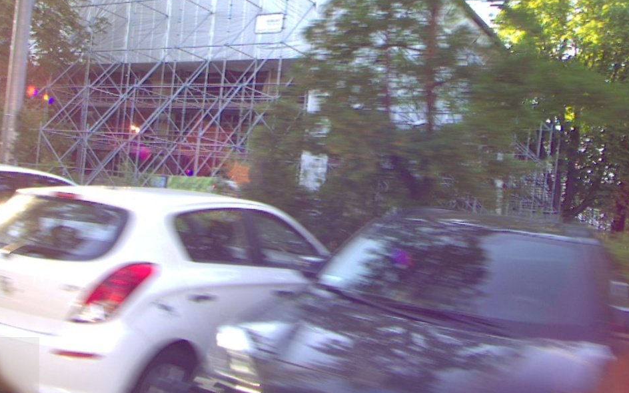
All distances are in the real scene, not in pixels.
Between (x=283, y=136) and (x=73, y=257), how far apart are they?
5.36 metres

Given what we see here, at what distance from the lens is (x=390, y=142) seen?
6.89 meters

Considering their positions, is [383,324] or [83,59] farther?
[83,59]

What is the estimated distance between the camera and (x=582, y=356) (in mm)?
2616

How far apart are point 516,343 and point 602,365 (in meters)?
0.34

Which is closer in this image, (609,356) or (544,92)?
(609,356)

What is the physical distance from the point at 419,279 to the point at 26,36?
448 inches

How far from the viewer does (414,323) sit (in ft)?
9.88

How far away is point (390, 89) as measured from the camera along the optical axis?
7.82 m

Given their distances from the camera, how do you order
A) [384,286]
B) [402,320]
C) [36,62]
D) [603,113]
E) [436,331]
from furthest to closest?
[36,62] → [603,113] → [384,286] → [402,320] → [436,331]

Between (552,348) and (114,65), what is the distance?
31.4 metres

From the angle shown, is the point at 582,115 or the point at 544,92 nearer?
the point at 544,92

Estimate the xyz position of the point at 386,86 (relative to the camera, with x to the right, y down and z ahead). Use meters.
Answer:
(0.83, -1.23, 7.79)

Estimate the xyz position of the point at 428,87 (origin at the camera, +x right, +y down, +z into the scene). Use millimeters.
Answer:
(1239, -1148, 7372)

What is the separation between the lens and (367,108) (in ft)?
25.4

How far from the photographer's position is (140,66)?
1210 inches

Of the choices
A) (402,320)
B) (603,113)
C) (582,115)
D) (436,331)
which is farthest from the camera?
(582,115)

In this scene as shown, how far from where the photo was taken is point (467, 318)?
309 cm

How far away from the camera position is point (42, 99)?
30.8 metres

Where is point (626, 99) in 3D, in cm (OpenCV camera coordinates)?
(294, -88, 640)

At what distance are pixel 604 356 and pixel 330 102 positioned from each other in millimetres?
5185

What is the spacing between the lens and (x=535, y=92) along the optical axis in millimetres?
6348

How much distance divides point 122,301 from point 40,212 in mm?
1254
